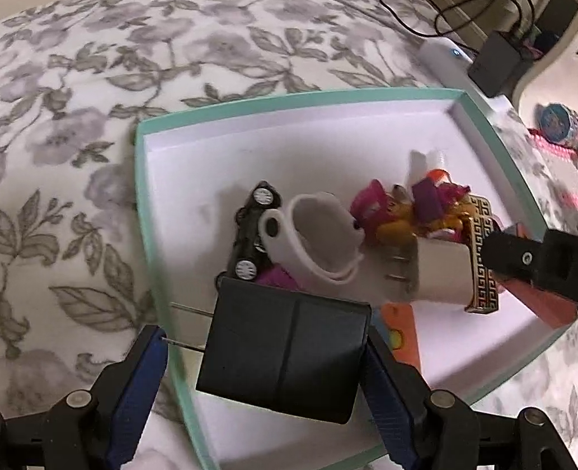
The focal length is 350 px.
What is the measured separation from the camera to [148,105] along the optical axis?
250 millimetres

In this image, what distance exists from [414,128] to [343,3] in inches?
8.96

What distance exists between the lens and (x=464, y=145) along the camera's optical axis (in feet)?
0.950

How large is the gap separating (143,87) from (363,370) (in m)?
0.271

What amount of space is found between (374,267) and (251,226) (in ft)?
0.279

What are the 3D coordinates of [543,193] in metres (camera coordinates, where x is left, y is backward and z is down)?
(-0.274, -0.294, -0.046)

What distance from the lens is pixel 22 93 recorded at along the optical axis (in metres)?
0.237

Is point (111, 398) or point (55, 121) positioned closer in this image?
point (111, 398)

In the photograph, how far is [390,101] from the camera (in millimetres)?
271

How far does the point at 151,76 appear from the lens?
0.263 m

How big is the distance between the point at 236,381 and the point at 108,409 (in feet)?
0.137

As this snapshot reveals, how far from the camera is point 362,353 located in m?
0.103

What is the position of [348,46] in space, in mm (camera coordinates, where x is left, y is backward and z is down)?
(-67, -323, -199)

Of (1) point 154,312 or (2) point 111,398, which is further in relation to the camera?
(1) point 154,312

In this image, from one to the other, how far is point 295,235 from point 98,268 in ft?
0.415

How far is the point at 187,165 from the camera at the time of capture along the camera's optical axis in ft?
0.752

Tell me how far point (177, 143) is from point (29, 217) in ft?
0.406

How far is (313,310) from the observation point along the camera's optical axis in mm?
106

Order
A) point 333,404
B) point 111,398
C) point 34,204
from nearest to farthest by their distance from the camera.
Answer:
1. point 111,398
2. point 333,404
3. point 34,204

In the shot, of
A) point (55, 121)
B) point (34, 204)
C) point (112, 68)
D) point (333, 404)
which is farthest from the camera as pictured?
point (112, 68)

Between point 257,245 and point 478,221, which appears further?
point 478,221

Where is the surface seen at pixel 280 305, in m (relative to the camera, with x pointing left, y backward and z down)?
(0.003, -0.106, 0.022)

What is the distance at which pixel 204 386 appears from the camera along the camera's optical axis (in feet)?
0.311
